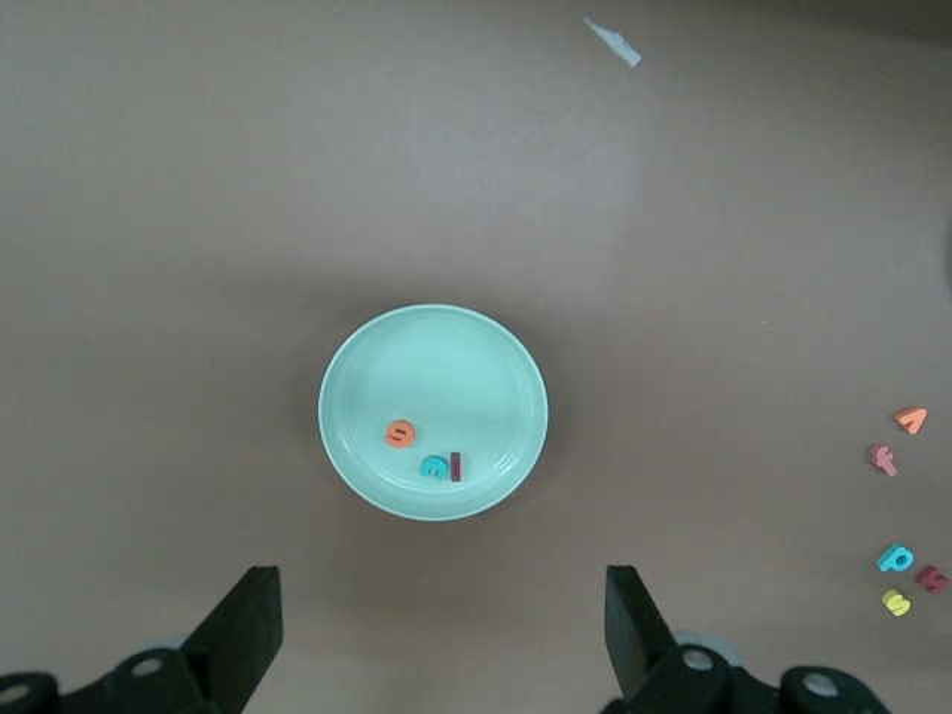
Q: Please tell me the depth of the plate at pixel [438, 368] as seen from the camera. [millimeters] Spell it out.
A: Five hundred eleven millimetres
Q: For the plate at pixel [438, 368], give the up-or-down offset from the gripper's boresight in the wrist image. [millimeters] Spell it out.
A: Up: twenty-eight millimetres
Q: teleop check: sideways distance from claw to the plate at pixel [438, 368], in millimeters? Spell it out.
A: Left: twenty-eight millimetres
